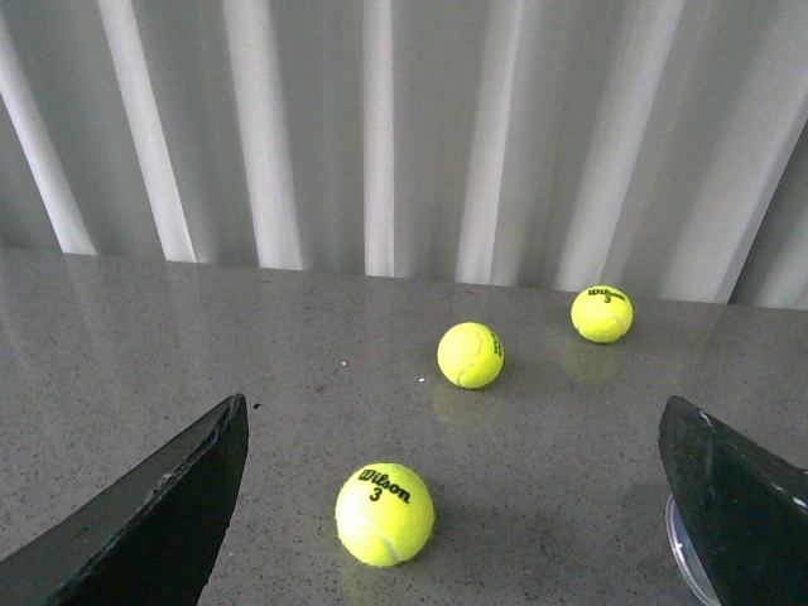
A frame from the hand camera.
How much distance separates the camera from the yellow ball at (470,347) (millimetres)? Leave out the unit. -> 490
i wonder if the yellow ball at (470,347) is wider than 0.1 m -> No.
